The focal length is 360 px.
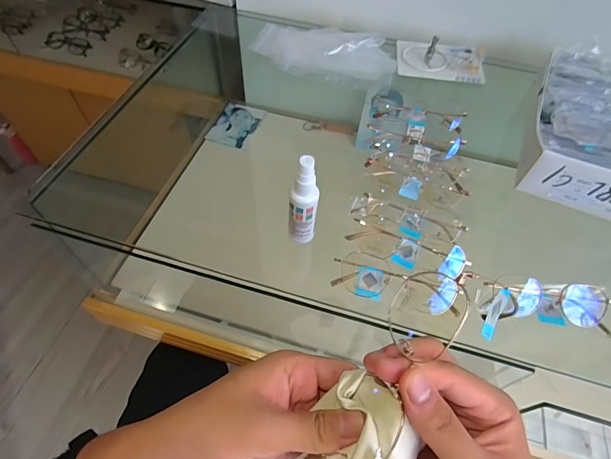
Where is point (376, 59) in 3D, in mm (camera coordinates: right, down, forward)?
(121, -290, 619)

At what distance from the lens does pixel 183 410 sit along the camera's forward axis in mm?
213

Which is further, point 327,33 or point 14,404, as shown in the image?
point 14,404

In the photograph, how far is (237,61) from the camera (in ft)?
2.68

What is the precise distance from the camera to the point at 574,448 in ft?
3.62

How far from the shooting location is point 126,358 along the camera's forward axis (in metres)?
1.18

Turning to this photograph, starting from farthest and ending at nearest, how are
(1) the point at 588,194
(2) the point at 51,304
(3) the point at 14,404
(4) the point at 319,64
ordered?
(2) the point at 51,304 > (3) the point at 14,404 > (4) the point at 319,64 > (1) the point at 588,194

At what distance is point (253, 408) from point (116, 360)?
3.864 feet

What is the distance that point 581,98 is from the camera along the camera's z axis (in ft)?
1.60

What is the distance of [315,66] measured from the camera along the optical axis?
588 mm

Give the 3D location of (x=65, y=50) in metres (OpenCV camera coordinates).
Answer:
(-0.673, -0.499, 1.017)

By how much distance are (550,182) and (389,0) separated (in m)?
0.79

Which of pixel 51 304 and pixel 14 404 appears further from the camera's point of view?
pixel 51 304

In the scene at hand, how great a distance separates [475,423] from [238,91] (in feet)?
2.75

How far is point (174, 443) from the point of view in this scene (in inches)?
8.03

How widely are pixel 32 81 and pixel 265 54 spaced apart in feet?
4.27

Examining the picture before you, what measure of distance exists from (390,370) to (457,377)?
4.3 cm

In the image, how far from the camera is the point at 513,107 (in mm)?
633

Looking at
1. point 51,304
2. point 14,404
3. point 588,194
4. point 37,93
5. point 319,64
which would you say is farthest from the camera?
point 37,93

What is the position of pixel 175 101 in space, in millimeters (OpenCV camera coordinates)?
(-278, -275, 780)

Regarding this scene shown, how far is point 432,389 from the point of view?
0.659 feet

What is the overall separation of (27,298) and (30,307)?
0.05 meters

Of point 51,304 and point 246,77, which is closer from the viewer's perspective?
point 246,77
